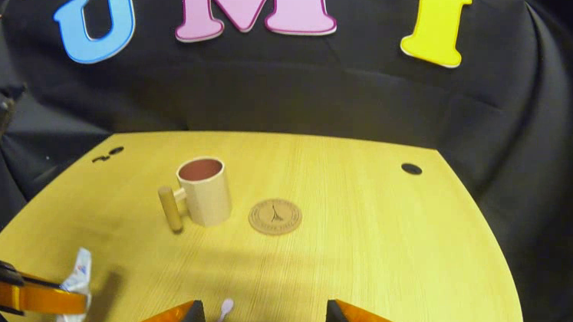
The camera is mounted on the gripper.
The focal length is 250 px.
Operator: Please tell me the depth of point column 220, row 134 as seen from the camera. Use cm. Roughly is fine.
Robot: Roughly 71 cm.
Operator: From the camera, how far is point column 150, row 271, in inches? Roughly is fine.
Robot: Roughly 11 in.
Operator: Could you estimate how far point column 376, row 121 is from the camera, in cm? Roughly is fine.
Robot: Roughly 64 cm.
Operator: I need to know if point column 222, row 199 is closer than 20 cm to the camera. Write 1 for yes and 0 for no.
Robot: 0
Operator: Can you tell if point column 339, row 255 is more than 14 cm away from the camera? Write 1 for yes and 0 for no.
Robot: 1
